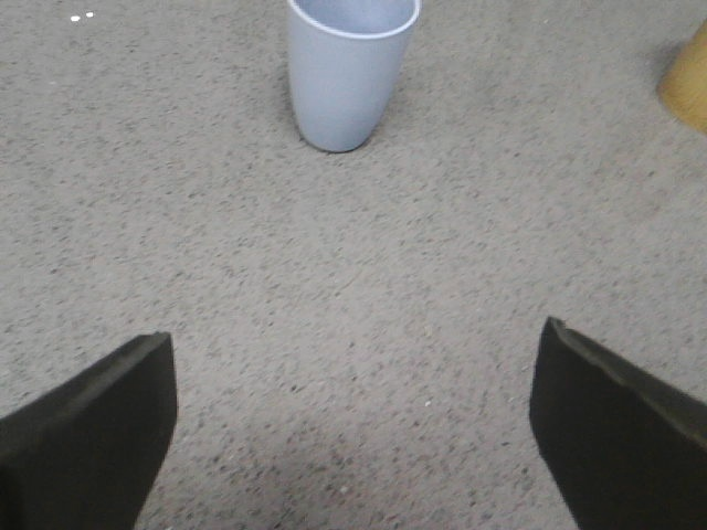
**So which is further, pixel x=35, y=481 or pixel x=505, y=224?
A. pixel x=35, y=481
B. pixel x=505, y=224**
B. pixel x=505, y=224

**What distance separates pixel x=102, y=402 from the camera?
A. 8.0 centimetres
B. 13.6 centimetres
C. 23.1 centimetres
D. 4.7 centimetres**
A. 8.0 centimetres

**Who's closer to the camera, pixel x=589, y=470 or pixel x=595, y=170?
A. pixel x=589, y=470
B. pixel x=595, y=170**
A. pixel x=589, y=470

**Pixel x=595, y=359 is how far from the camera?
A. 9.0 centimetres
B. 12.7 centimetres
C. 6.3 centimetres**
A. 9.0 centimetres

**20 centimetres — is pixel x=164, y=454 closer than that to the camera?
A. No
B. Yes**
B. Yes

